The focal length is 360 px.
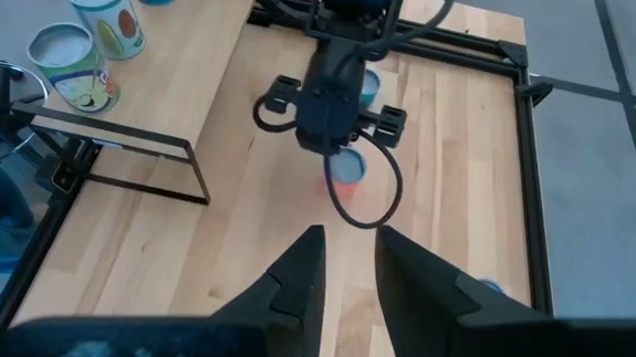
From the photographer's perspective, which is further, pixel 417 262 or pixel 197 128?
pixel 197 128

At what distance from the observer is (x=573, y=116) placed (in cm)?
190.9

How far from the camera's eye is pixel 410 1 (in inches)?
31.80

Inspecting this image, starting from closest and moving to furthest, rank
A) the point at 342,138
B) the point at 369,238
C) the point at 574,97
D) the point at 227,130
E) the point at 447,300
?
1. the point at 447,300
2. the point at 342,138
3. the point at 369,238
4. the point at 227,130
5. the point at 574,97

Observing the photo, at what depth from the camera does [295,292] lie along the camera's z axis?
0.210ft

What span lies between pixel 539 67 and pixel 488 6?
519 mm

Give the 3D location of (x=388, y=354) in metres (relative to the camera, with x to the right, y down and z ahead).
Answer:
(0.098, 0.245, 0.497)

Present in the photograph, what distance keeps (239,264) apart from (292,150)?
8.28 inches

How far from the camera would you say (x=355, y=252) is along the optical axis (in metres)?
0.55

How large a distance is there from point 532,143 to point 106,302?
75.4 cm

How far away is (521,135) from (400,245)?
0.71 m

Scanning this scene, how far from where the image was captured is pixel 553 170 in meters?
1.73

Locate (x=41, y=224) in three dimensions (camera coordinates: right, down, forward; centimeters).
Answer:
(-40.1, 6.7, 50.4)

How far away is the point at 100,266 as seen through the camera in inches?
19.49

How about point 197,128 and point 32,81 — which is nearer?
point 197,128

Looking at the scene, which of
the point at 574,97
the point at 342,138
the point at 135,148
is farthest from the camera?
the point at 574,97

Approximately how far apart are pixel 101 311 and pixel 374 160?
0.47 meters

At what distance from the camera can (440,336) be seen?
0.209ft

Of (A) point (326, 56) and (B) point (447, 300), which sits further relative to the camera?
(A) point (326, 56)

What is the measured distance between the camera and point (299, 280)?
68 mm

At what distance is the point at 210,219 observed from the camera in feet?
1.79

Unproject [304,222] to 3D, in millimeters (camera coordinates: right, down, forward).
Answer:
(-21, 69, 563)

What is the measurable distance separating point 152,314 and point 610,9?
3.13 m
